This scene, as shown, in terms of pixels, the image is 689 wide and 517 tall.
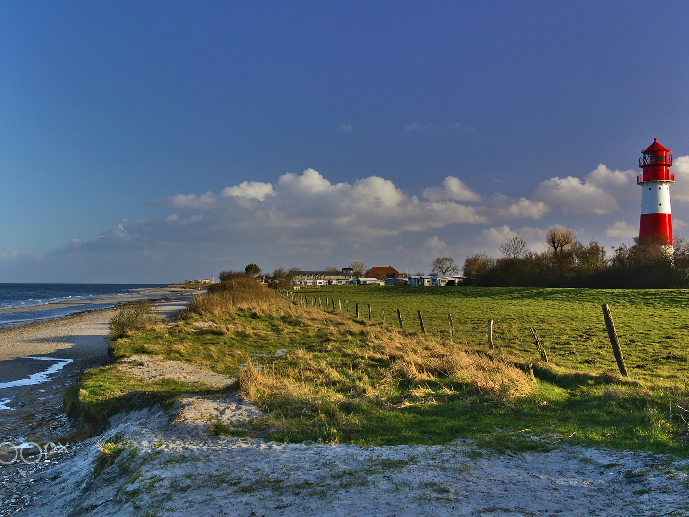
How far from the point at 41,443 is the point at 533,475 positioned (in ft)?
27.9

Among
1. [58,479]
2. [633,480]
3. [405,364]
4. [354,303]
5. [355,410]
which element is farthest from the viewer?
[354,303]

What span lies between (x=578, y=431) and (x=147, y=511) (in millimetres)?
5905

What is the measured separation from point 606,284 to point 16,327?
57666mm

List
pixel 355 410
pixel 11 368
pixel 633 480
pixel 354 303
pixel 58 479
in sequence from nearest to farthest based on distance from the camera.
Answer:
pixel 633 480 → pixel 58 479 → pixel 355 410 → pixel 11 368 → pixel 354 303

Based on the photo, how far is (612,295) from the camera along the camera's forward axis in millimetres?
37670

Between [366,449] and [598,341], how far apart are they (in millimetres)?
15917

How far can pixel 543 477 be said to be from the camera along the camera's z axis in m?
4.98

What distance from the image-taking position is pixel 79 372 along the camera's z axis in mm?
15080

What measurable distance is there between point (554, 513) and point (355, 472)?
2180 mm

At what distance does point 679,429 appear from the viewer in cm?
609

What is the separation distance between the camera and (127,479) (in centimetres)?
543

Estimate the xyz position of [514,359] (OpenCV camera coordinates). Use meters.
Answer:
(5.06, 3.01, 12.86)

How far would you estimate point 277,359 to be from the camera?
1503cm

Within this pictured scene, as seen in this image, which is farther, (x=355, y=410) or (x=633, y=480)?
(x=355, y=410)

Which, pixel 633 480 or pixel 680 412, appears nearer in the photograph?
pixel 633 480

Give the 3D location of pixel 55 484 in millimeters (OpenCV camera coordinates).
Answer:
(-4230, 3313, 6208)

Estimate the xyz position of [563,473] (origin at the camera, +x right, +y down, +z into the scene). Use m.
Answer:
(2.58, 2.53, 5.10)

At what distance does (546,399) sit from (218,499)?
21.5 ft

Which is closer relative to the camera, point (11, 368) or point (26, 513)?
point (26, 513)

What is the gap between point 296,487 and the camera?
4930 millimetres

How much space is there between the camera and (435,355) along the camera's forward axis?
44.4 feet

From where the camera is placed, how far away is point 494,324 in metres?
25.1
